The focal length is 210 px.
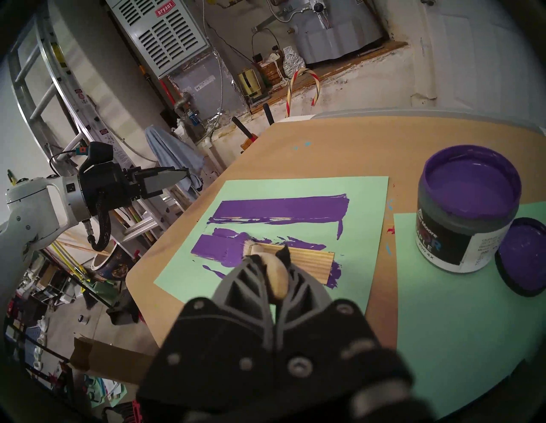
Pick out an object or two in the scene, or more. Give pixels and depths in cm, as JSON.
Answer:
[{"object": "paint", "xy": [469, 212], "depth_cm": 10.2}]

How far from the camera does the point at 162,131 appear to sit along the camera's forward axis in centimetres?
102.6

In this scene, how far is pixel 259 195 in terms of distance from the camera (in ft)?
1.071

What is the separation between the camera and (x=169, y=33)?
94.1 cm

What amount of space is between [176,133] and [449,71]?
1.738m

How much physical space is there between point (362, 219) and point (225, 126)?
4.485 feet

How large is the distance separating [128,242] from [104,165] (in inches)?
46.39

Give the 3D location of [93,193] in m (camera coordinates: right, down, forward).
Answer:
(-0.270, -0.018, 0.282)

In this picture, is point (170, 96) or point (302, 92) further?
point (170, 96)

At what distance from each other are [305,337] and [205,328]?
0.033 metres

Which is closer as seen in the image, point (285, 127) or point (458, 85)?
point (285, 127)

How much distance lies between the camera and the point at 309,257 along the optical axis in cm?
21.6

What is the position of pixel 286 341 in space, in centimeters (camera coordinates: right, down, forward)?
(0.5, 4.2, 6.0)

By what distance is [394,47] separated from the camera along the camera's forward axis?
1116mm

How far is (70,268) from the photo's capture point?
1.693 meters

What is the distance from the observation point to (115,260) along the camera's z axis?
1531mm

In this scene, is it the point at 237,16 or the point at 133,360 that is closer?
the point at 133,360

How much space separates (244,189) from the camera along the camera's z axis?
13.97 inches
